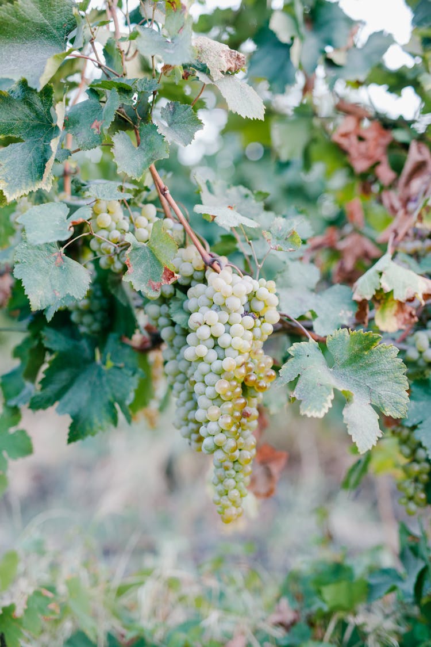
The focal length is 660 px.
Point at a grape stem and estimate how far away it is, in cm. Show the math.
Pixel: (184, 222)
Edges: (149, 169), (218, 272)
Size in the image = sqrt((218 - 149)^2 + (272 - 169)^2) = 124 px
Physical size ≈ 10.5 cm
Depth = focal length * physical size / size in the image = 660 * 10.5 / 124 = 55.9 cm
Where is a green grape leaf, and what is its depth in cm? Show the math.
Pixel: (352, 378)
Edges: (289, 351), (406, 405)
Size in the image = sqrt((406 - 289)^2 + (405 - 351)^2) = 129 px
Physical size ≈ 10.5 cm
Depth = focal length * physical size / size in the image = 660 * 10.5 / 129 = 53.7 cm
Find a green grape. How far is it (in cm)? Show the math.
Pixel: (217, 366)
Edges: (192, 246), (233, 519)
Size in the image = sqrt((233 - 192)^2 + (519 - 246)^2) = 276 px
Physical size ≈ 23.0 cm
Depth = focal length * physical size / size in the image = 660 * 23.0 / 276 = 55.0 cm
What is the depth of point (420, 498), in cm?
67.6
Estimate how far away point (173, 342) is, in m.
0.60
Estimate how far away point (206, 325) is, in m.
0.55
